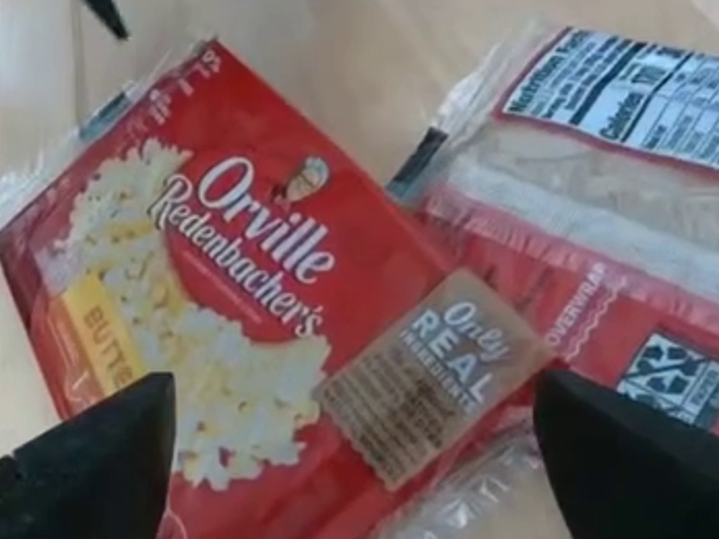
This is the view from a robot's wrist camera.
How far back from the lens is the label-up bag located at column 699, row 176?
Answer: 15.2 centimeters, roughly.
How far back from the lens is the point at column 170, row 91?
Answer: 20.5 centimeters, roughly.
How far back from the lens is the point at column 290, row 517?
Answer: 13.3 centimeters, roughly.
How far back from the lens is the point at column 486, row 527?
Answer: 13.4 centimeters, roughly.
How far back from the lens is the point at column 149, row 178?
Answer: 19.0 centimeters, roughly.
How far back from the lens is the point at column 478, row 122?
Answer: 18.4 centimeters, roughly.
